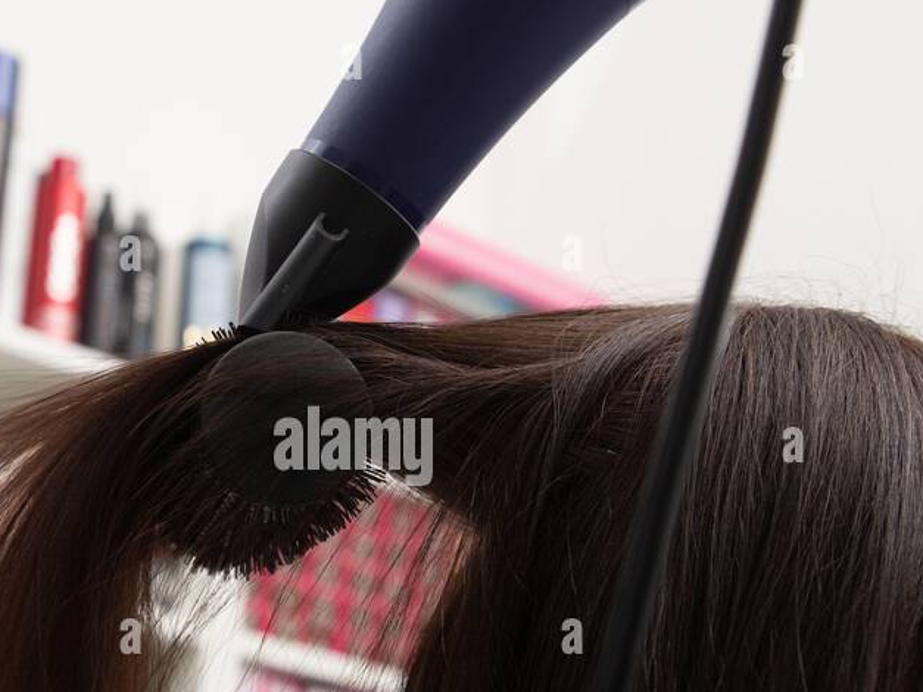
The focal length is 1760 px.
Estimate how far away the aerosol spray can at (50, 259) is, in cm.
182.7
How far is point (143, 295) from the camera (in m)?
1.87
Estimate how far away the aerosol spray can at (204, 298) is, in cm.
192.1
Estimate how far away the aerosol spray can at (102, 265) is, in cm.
183.8
